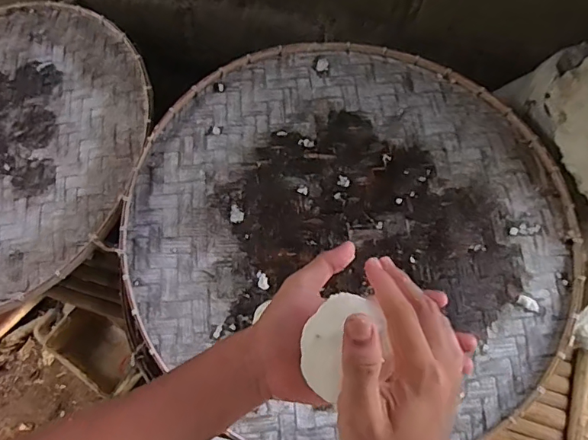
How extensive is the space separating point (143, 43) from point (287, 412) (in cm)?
95.7

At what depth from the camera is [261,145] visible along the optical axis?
2.787 feet

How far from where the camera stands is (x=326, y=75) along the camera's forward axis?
916 mm

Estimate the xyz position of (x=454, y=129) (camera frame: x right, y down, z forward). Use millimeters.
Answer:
(272, -157, 891)

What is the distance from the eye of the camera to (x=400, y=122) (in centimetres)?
89.2

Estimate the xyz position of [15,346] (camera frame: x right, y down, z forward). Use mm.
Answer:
(-823, 376, 1332)

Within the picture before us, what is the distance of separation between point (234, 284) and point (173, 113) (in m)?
0.324

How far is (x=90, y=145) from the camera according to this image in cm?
83.9

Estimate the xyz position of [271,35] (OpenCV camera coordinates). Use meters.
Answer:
(-0.054, -0.412, 1.094)

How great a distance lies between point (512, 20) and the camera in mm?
967

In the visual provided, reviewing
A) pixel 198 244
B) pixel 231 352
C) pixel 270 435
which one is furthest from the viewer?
pixel 198 244

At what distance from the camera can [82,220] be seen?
786 millimetres

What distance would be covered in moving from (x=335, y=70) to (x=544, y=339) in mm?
563

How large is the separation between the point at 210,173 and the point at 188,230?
0.107 metres

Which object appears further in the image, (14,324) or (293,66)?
(14,324)

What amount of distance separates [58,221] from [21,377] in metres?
0.793

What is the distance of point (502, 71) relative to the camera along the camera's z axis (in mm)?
1083

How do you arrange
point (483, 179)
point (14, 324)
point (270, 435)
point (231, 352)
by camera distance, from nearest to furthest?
point (231, 352)
point (270, 435)
point (483, 179)
point (14, 324)

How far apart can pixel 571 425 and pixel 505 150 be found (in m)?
0.518

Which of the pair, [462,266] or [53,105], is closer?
[462,266]

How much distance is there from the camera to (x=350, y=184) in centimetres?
83.6

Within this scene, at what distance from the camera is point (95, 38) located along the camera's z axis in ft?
3.133

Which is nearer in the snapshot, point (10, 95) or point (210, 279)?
point (210, 279)
